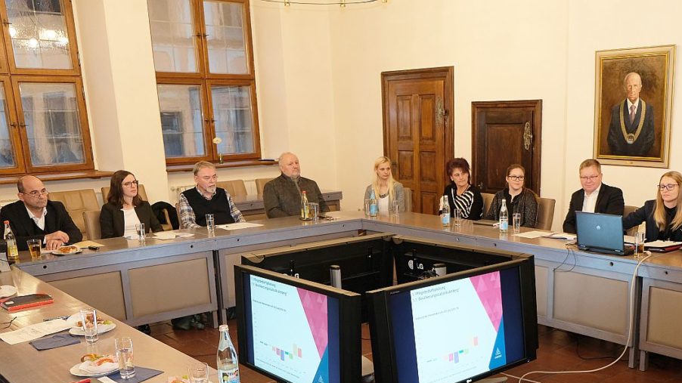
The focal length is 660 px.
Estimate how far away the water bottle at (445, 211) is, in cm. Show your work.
Opposite edges: (443, 195), (447, 226)
True size ~ 27.0 cm
Size in pixels = sqrt((447 - 443)**2 + (226 - 195)**2) = 31 px
Depth = focal length * true size / size in pixels = 660 * 27.0 / 31 = 574.8 cm
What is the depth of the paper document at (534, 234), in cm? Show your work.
Opposite edges: (519, 237), (551, 232)
True size ~ 25.2 cm
Size in pixels = sqrt((551 - 519)**2 + (237 - 232)**2) = 32 px
Depth = focal length * true size / size in pixels = 660 * 25.2 / 32 = 519.8 cm
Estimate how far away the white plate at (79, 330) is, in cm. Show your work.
Opposite edges: (70, 327), (116, 327)
True size ~ 21.2 cm
Size in pixels = 116 - 70 = 46 px
Depth = focal length * true size / size in pixels = 660 * 21.2 / 46 = 304.2 cm
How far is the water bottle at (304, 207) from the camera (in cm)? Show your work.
Opposite edges: (304, 190), (305, 220)
True size ~ 27.5 cm
Size in pixels = sqrt((305 - 304)**2 + (220 - 190)**2) = 30 px
Depth = focal length * true size / size in pixels = 660 * 27.5 / 30 = 605.0 cm
